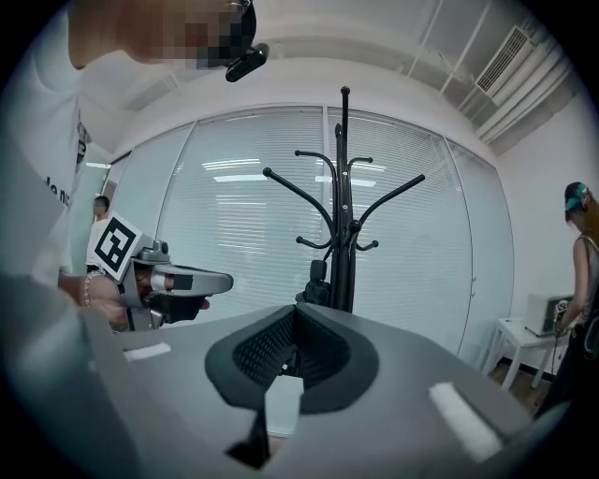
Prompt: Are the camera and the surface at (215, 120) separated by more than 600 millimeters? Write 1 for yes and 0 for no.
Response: 1

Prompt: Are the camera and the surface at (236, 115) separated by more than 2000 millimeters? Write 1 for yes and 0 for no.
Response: 0

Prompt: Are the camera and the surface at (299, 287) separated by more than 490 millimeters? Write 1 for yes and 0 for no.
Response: 1

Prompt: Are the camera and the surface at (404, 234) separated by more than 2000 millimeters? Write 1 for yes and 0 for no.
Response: 0

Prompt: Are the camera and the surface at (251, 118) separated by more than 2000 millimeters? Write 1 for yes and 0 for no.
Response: 0

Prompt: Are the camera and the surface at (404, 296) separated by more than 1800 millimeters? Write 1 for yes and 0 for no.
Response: 0

